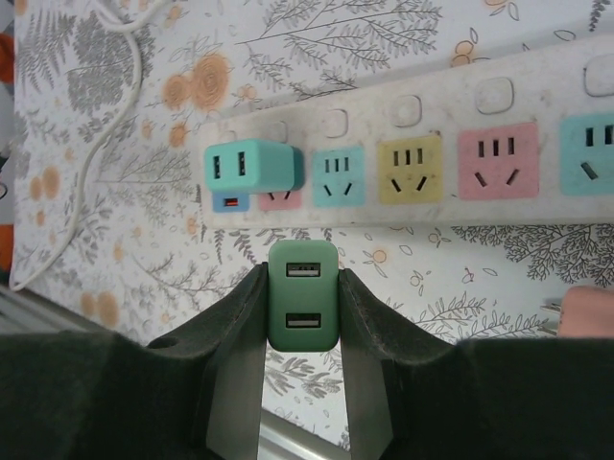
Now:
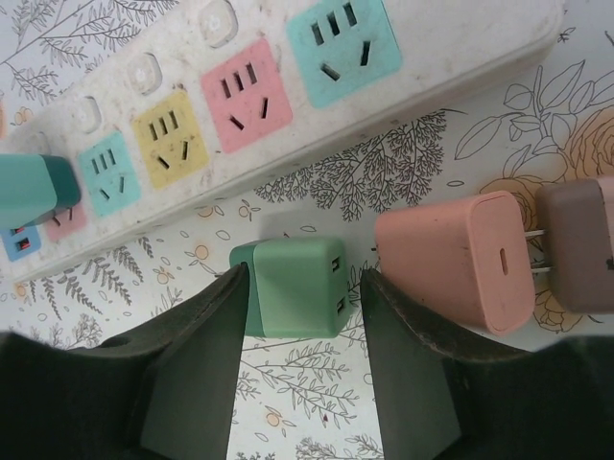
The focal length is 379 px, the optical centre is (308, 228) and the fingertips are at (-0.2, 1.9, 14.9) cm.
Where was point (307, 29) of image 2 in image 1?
[581, 130]
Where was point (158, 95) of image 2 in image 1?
[413, 132]
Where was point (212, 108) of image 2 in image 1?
[461, 160]
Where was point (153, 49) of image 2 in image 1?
[422, 95]
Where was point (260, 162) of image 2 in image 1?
[491, 217]
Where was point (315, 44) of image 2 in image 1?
[583, 144]
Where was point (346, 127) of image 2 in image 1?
[585, 218]
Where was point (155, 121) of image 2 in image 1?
[402, 151]
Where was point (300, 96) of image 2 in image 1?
[552, 179]
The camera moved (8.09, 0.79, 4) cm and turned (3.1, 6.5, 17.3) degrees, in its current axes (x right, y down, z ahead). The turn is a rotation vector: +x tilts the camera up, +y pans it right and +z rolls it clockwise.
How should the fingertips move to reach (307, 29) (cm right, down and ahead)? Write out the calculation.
In image 1: (581, 130)
Lens distortion: small
Corrected for the turn = (581, 130) rotated by (-3.1, -6.5, -17.3) degrees = (483, 93)
Disparity in x = 483 - 307 = 176 px
Pixels from centre = 483 - 308 = 175 px
Depth = (focal length * move right - pixels from centre * move ahead) / disparity = (379 * 8.09 - 175 * 4) / 176 = (3066.11 - 700) / 176 = 2366.11 / 176 = 13.4 cm
Right of the camera = (x - centre x) * depth / focal length = (307 - 308) * 13.4 / 379 = 0.0 cm
Down from the camera = (y - centre y) * depth / focal length = (29 - 228) * 13.4 / 379 = -7.0 cm
From the fingertips = (right, down, depth) - fingertips = (0.0, -7.0, 13.4) - (-0.2, 1.9, 14.9) = (0.2, -8.9, -1.5) cm
Between the fingers? no
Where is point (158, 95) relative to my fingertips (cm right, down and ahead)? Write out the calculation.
In image 1: (413, 132)
Lens distortion: small
Corrected for the turn = (413, 132) rotated by (-3.1, -6.5, -17.3) degrees = (339, 135)
Disparity in x = 339 - 158 = 181 px
Pixels from centre = 339 - 308 = 31 px
Depth = (focal length * move right - pixels from centre * move ahead) / disparity = (379 * 8.09 - 31 * 4) / 181 = (3066.11 - 124) / 181 = 2942.11 / 181 = 16.3 cm
Right of the camera = (x - centre x) * depth / focal length = (158 - 308) * 16.3 / 379 = -6.5 cm
Down from the camera = (y - centre y) * depth / focal length = (95 - 228) * 16.3 / 379 = -5.7 cm
From the fingertips = (right, down, depth) - fingertips = (-6.5, -5.7, 16.3) - (-0.2, 1.9, 14.9) = (-6.3, -7.6, 1.4) cm
Between the fingers? no
